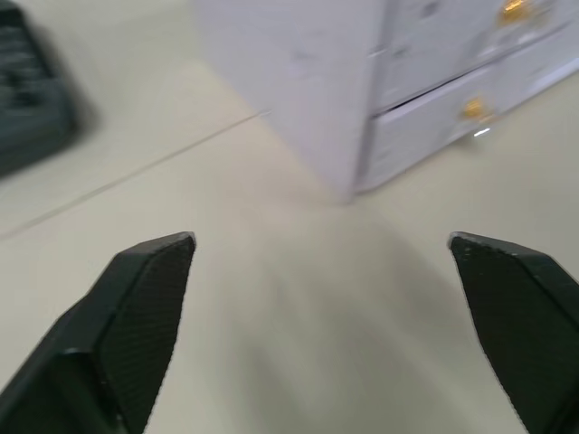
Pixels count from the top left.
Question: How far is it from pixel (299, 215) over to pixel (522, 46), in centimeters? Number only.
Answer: 14.7

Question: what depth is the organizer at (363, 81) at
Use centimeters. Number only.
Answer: 14.2

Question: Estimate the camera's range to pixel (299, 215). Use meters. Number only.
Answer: 0.203

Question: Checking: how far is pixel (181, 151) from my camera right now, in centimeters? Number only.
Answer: 24.0

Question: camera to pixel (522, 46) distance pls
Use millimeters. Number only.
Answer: 185

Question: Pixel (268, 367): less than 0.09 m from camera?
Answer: No.

